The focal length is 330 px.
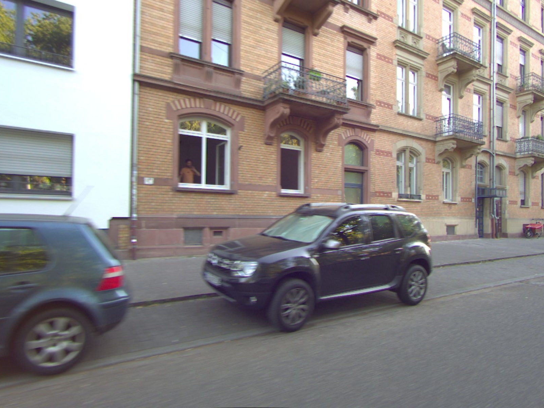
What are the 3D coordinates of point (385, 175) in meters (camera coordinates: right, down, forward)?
(4.78, -1.16, 14.44)

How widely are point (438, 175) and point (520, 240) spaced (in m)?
5.10

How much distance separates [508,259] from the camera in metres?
11.2

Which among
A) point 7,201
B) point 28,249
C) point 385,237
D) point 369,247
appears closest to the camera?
point 28,249

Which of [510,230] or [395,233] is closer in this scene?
[395,233]

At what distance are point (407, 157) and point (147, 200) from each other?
40.4 feet

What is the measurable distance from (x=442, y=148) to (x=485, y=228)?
6.11m

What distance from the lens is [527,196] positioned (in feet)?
72.7

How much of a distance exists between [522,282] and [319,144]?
276 inches

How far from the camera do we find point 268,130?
1089 centimetres

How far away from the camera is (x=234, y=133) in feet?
34.3

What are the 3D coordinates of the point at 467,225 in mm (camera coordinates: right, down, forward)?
(10104, 1102, 17877)

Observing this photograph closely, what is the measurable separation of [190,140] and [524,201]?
20853 millimetres

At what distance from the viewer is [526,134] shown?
22.1 m

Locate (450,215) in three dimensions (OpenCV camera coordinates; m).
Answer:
(8.89, 0.53, 17.15)

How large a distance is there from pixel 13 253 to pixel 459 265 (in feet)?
33.9

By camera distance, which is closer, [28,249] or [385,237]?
[28,249]

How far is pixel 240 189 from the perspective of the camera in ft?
34.5

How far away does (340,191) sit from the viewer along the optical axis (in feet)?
42.4

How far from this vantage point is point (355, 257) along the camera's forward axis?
17.3 feet

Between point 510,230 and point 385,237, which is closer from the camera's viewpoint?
point 385,237

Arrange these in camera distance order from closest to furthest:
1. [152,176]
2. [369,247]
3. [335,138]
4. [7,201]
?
1. [369,247]
2. [7,201]
3. [152,176]
4. [335,138]

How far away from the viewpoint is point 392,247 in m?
5.73
